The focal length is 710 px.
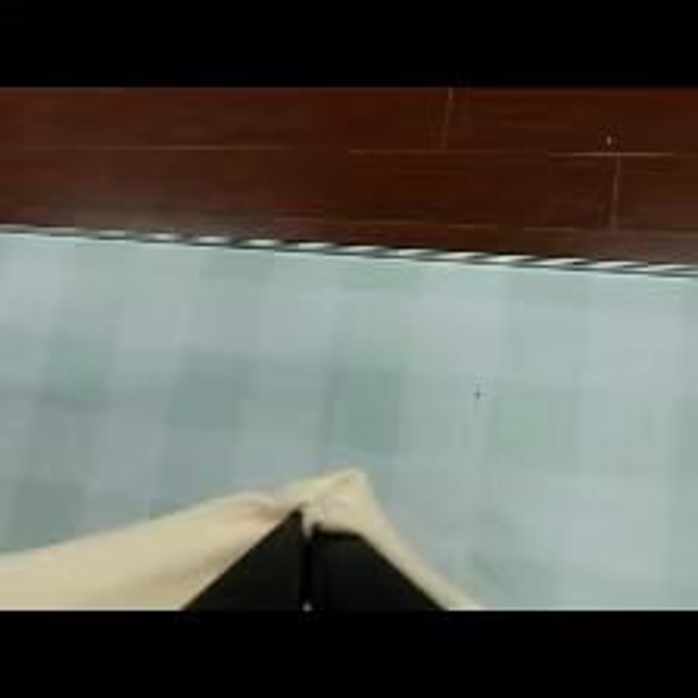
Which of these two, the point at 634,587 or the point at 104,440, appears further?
the point at 104,440

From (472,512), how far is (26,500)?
9.00 inches

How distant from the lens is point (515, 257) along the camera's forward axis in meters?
0.35

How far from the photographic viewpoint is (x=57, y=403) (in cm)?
38.8

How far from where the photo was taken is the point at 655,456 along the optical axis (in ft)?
1.03

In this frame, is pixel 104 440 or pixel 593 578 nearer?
pixel 593 578

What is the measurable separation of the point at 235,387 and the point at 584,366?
0.552 feet

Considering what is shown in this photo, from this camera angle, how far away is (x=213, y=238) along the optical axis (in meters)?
0.40

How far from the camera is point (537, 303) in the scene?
34.2 centimetres

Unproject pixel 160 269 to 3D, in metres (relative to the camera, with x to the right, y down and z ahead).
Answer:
(-0.079, -0.066, 0.396)

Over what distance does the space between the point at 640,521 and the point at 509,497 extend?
5.4 cm

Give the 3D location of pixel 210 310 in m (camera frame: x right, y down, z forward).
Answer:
(-0.049, -0.041, 0.379)

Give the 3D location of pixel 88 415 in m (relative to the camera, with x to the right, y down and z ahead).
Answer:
(-0.114, 0.015, 0.381)

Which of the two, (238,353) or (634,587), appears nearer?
(634,587)

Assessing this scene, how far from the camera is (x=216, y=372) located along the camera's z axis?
370 mm

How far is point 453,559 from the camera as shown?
32.1 centimetres

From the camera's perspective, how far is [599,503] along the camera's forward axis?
0.31 meters

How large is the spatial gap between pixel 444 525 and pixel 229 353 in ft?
0.45

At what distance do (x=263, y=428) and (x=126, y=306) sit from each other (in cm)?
10.7

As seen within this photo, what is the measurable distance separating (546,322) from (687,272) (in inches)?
2.58

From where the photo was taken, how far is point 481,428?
1.096 ft
